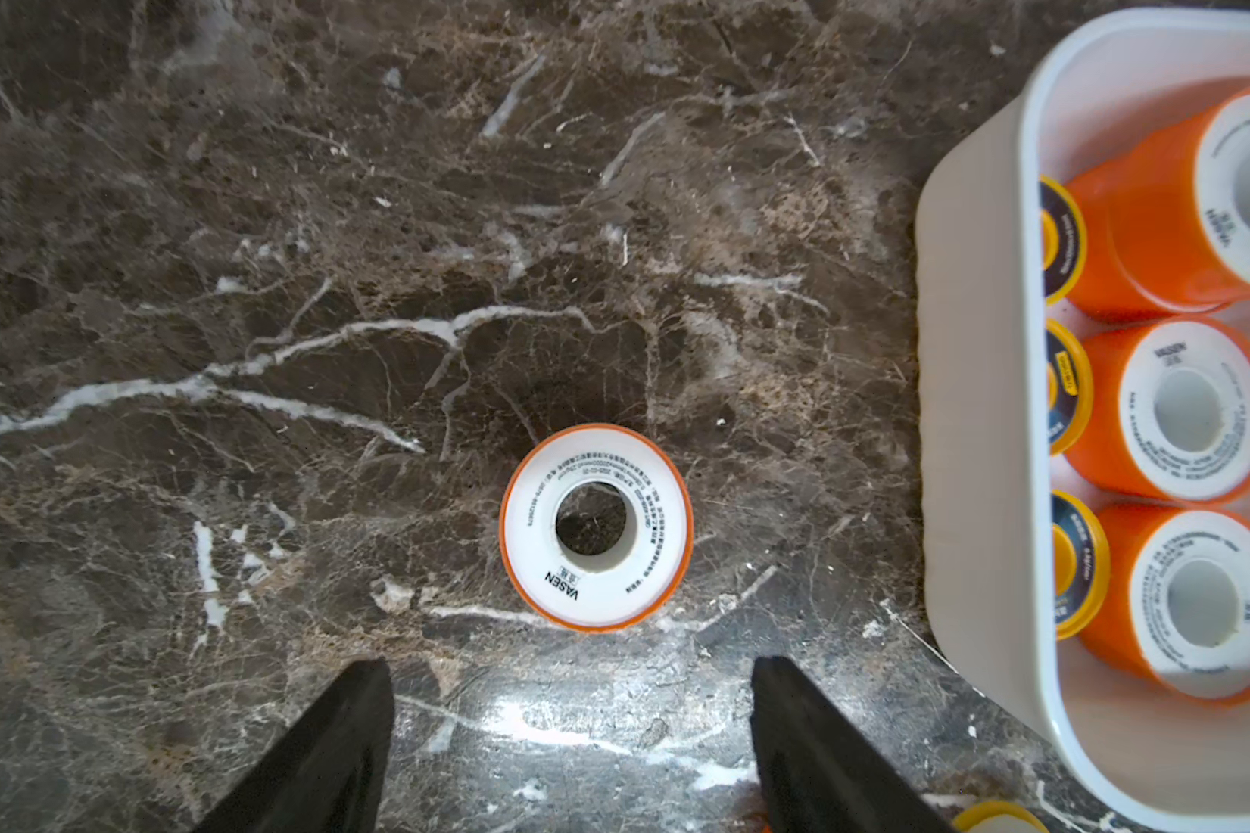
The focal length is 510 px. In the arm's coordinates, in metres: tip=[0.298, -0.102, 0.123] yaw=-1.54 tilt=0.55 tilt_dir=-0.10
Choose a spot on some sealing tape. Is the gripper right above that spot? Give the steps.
Sealing tape: at (606, 592)
Where the gripper would land: (547, 561)
Offset right in the picture: about 0.021 m
Offset up in the picture: about -0.011 m
Picture right, in the arm's axes = (cos(yaw), sin(yaw)) = (cos(-1.54), sin(-1.54)) = (0.031, -1.000)
Picture up, in the arm's axes = (-sin(yaw), cos(yaw)) = (1.000, 0.031)
Move = offset right * picture right + offset up * picture up = 0.021 * (0.031, -1.000) + (-0.011) * (1.000, 0.031) = (-0.010, -0.021) m
New position = tip + move = (0.298, -0.102) + (-0.010, -0.021) = (0.288, -0.123) m
Length of the move = sqrt((-0.010)^2 + (-0.021)^2) = 0.023 m
Lined up (within 0.02 m)? 0.023 >= 0.02, so no
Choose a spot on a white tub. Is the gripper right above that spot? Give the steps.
White tub: at (1145, 756)
Where the gripper would land: (547, 561)
Offset right in the picture: about 0.208 m
Offset up in the picture: about -0.062 m
Picture right, in the arm's axes = (cos(yaw), sin(yaw)) = (cos(-1.54), sin(-1.54)) = (0.031, -1.000)
Picture up, in the arm's axes = (-sin(yaw), cos(yaw)) = (1.000, 0.031)
Move = offset right * picture right + offset up * picture up = 0.208 * (0.031, -1.000) + (-0.062) * (1.000, 0.031) = (-0.056, -0.210) m
New position = tip + move = (0.298, -0.102) + (-0.056, -0.210) = (0.242, -0.312) m
Length of the move = sqrt((-0.056)^2 + (-0.210)^2) = 0.217 m
Lined up (within 0.02 m)? 0.217 >= 0.02, so no
